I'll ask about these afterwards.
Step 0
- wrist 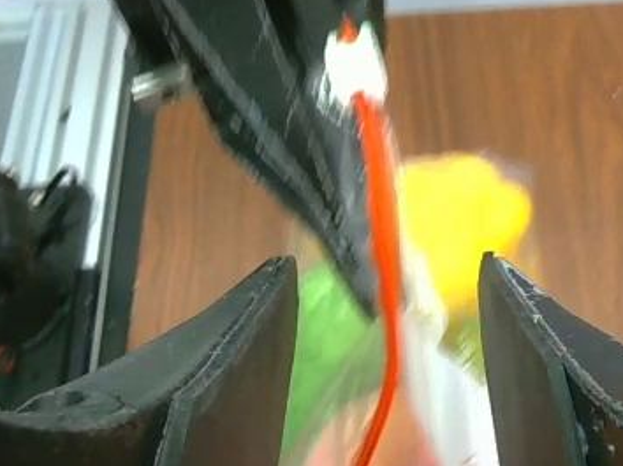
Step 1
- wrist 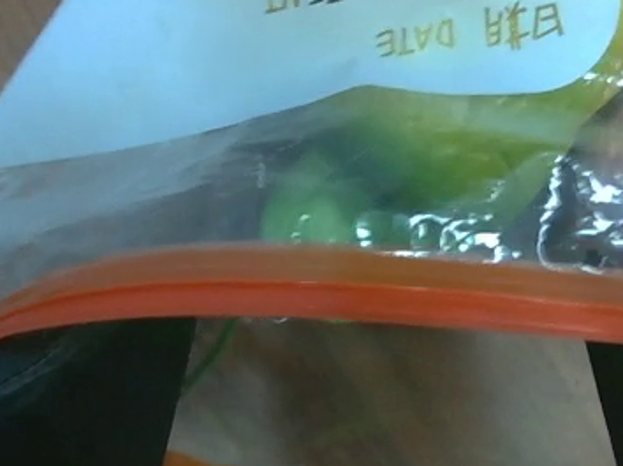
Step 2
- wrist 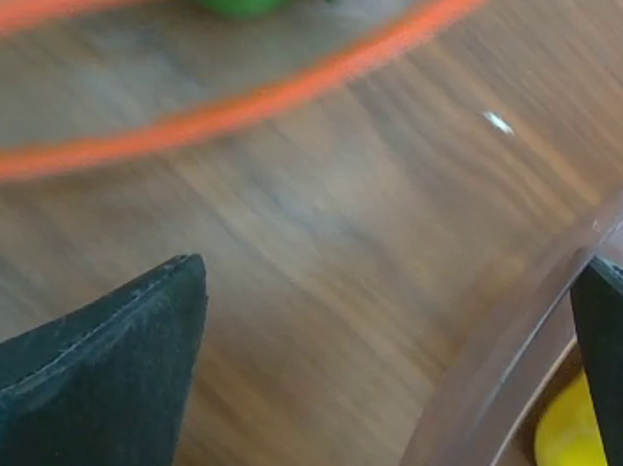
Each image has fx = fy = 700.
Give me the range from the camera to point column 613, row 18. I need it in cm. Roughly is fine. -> Approximately 26cm.
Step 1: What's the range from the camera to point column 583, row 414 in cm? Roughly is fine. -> Approximately 20cm.
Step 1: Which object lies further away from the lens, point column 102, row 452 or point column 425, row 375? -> Point column 425, row 375.
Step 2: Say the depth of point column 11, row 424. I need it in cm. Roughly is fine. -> Approximately 8cm.
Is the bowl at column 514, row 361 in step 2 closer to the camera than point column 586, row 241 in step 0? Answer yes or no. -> Yes.
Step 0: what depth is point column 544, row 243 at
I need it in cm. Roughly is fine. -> Approximately 49cm.
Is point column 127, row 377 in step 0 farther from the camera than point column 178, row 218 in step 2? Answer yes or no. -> No.
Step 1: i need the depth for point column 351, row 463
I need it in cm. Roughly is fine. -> Approximately 20cm.
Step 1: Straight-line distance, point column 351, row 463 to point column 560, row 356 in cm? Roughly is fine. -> Approximately 7cm.
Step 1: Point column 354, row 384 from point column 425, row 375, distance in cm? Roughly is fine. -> Approximately 2cm.
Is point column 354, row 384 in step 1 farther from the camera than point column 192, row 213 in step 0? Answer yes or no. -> No.
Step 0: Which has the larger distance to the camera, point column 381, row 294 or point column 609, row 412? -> Point column 381, row 294.
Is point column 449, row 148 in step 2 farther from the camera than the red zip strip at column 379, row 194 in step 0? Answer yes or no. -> Yes.
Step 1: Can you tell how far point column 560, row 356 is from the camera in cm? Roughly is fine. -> Approximately 20cm.
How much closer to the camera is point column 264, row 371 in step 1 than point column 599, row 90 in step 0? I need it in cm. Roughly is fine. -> 34cm.
